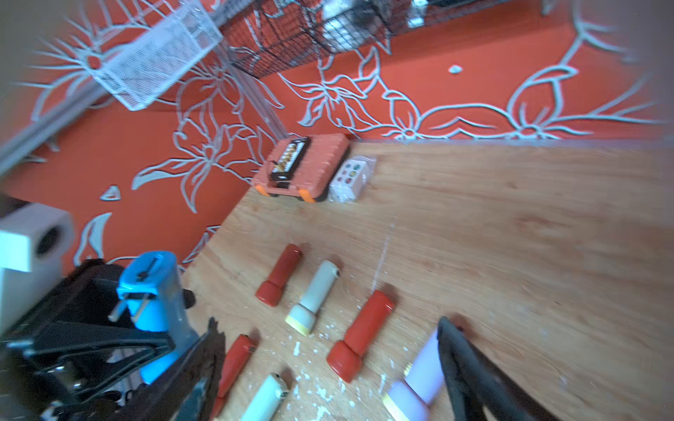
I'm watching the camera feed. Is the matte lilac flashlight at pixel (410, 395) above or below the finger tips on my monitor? below
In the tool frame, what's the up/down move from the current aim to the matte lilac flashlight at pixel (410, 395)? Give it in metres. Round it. 0.21 down
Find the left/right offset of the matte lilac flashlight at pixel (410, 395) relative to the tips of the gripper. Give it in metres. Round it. 0.09 right
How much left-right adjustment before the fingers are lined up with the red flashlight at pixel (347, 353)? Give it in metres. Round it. 0.02 right
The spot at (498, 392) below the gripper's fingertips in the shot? yes
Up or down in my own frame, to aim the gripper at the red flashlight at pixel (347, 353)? down
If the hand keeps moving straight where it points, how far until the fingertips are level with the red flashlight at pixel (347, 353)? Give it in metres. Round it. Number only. 0.15
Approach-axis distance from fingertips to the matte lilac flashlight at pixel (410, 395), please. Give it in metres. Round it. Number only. 0.09
